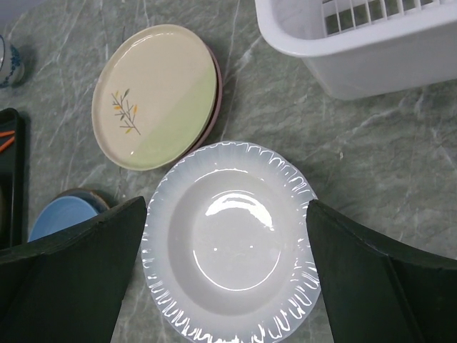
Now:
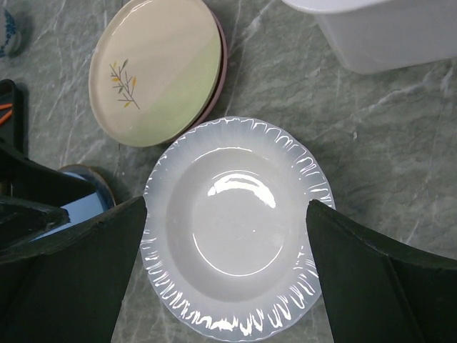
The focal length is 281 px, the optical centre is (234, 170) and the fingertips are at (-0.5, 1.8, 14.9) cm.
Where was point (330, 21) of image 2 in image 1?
[315, 61]
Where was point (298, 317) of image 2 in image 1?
[296, 327]
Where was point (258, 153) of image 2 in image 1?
[254, 174]
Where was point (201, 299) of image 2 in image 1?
[202, 314]
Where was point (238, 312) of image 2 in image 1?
[238, 326]
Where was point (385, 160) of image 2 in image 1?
[370, 177]
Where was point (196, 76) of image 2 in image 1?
[193, 104]
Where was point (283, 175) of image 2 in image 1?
[276, 193]
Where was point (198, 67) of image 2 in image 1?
[195, 95]
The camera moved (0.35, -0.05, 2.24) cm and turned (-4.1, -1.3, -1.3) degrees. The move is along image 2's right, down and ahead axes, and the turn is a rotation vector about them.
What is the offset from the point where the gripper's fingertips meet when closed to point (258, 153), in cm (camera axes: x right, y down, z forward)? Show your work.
In image 1: (254, 174)
Lens distortion: small
Without the rotation = (254, 174) rotated by (4.1, 1.3, 1.3) degrees = (261, 154)
Shift in x = 261 - 258 = 3 px, too small to triangulate
Depth by eye ≈ 28.7 cm
Right of the camera = (x - centre x) × depth / focal length = (258 - 234) × 28.7 / 281 = 2.5 cm
Down from the camera = (y - centre y) × depth / focal length = (153 - 170) × 28.7 / 281 = -1.7 cm
Offset = (right, down, depth) - fingertips = (2.5, -1.7, 28.7) - (-0.5, 1.8, 14.9) = (3.0, -3.5, 13.8) cm
Between the fingers? no
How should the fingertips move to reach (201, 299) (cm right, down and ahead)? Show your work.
In image 1: (202, 314)
Lens distortion: small
Without the rotation = (202, 314) rotated by (4.1, 1.3, 1.3) degrees = (206, 289)
Shift in y = 289 - 299 = -10 px
Pixels from centre = 289 - 170 = 119 px
Depth = (focal length × move down - pixels from centre × move ahead) / shift = (281 × (-0.05) - 119 × 2.24) / (-10) = (-14.05 - 266.56) / (-10) = -280.61 / (-10) = 28.1 cm
Right of the camera = (x - centre x) × depth / focal length = (201 - 234) × 28.1 / 281 = -3.3 cm
Down from the camera = (y - centre y) × depth / focal length = (299 - 170) × 28.1 / 281 = 12.9 cm
Offset = (right, down, depth) - fingertips = (-3.3, 12.9, 28.1) - (-0.5, 1.8, 14.9) = (-2.8, 11.1, 13.2) cm
Between the fingers? no
